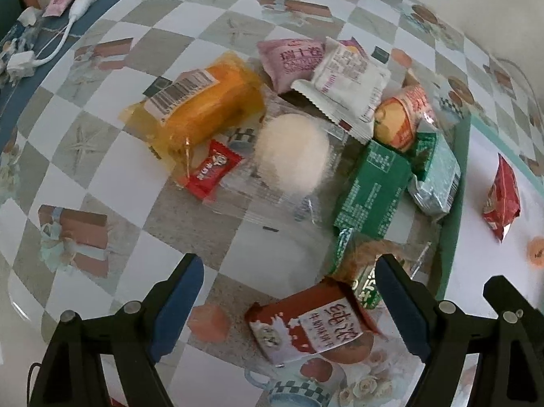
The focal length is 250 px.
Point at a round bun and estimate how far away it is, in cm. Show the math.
Position in the image: (292, 147)
Endpoints: (256, 143), (326, 163)
Span in pixels = √((326 − 256)² + (163 − 143)²) = 73 px
Real span ≈ 4.7 cm
Distance = focal length × real span ÷ span in pixels = 250 × 4.7 ÷ 73 = 16.1 cm
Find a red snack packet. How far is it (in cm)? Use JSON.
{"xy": [222, 159], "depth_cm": 17.2}
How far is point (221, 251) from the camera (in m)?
0.168
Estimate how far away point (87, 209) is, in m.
0.156
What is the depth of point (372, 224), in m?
0.167
